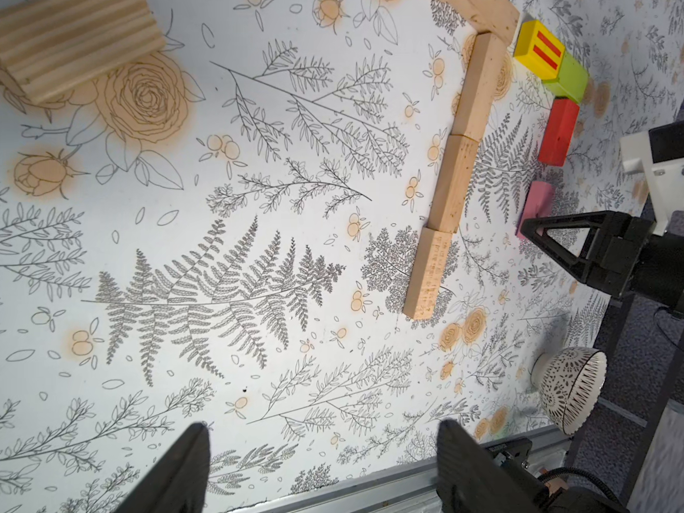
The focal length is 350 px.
**how far do I still have to push forward to be even with the ridged wooden block near x=65, y=36
Report lengths in m.**
~0.097 m

**I need the offset from my fingertips to the red block near x=564, y=111 along my own left/right, up/down and forward/back axes. Report lengths in m.**
right by 0.252 m, up by 0.039 m, forward by 0.309 m

**The ridged wooden block near x=65, y=36, left or right of the fingertips, and how much? Report lengths in m.**
left by 0.103 m

